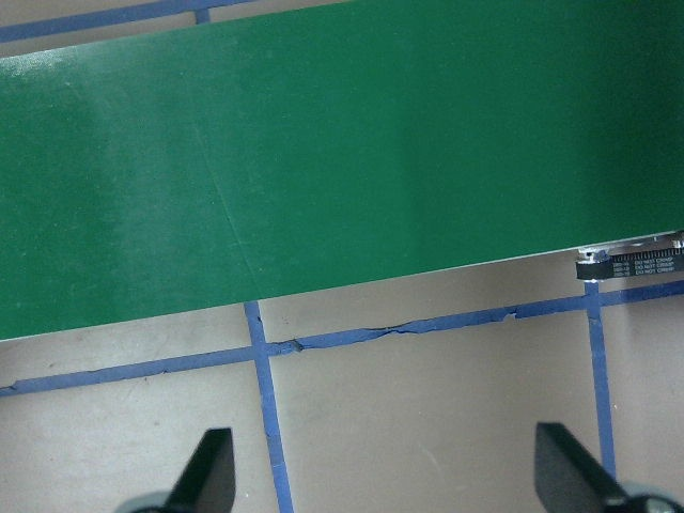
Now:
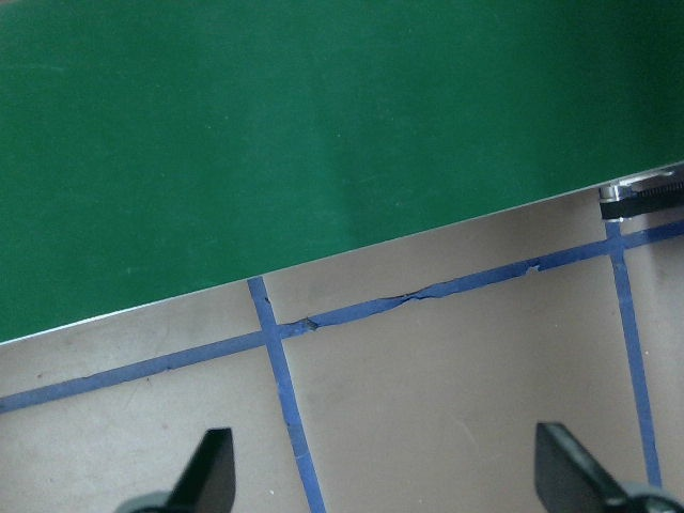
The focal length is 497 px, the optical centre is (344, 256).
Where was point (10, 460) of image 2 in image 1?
[17, 437]
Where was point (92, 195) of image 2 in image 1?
[108, 217]
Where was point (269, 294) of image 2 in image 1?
[262, 314]
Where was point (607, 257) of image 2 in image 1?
[584, 311]
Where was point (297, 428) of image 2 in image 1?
[276, 439]
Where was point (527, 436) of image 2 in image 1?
[491, 471]
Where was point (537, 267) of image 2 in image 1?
[514, 315]
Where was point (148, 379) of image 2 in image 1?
[145, 379]
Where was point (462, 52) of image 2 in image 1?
[449, 119]
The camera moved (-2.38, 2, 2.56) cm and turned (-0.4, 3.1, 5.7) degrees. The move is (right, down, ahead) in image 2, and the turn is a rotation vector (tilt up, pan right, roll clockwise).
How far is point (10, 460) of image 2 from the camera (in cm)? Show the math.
Match in image 1: (17, 437)
Lens distortion: small
Corrected for the turn = (17, 437) rotated by (0.4, -3.1, -5.7) degrees = (-1, 474)
Disparity in y = 474 − 460 = 14 px
Pixels from centre = 474 − 256 = 218 px
Depth = (focal length × move down − pixels from centre × move ahead) / disparity = (497 × 2 − 218 × 2.56) / 14 = (994 − 558.08) / 14 = 435.92 / 14 = 31.1 cm
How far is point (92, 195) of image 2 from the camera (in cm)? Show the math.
Match in image 1: (108, 217)
Lens distortion: small
Corrected for the turn = (108, 217) rotated by (0.4, -3.1, -5.7) degrees = (71, 238)
Disparity in y = 238 − 195 = 43 px
Pixels from centre = 238 − 256 = -18 px
Depth = (focal length × move down − pixels from centre × move ahead) / disparity = (497 × 2 − (-18) × 2.56) / 43 = (994 − (-46.08)) / 43 = 1040.08 / 43 = 24.2 cm
